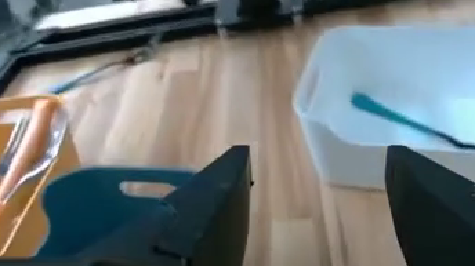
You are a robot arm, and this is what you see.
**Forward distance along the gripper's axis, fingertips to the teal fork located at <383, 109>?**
About 314 mm

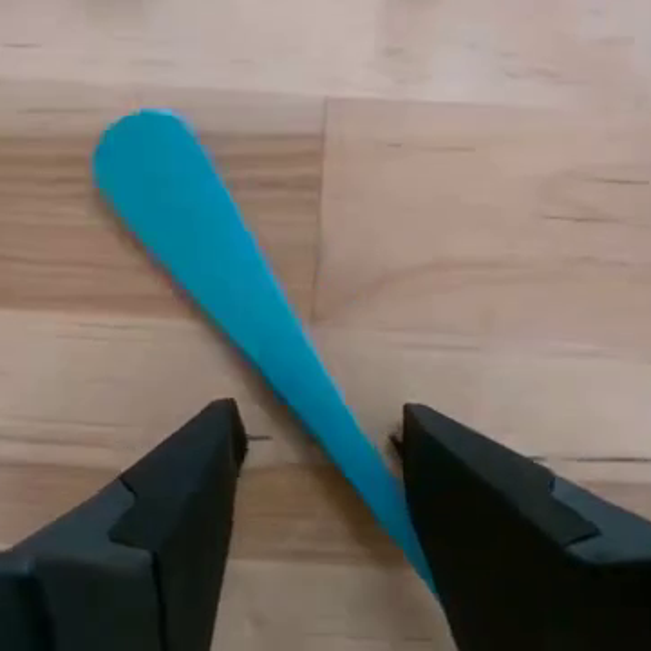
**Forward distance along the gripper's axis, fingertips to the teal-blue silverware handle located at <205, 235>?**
About 9 mm

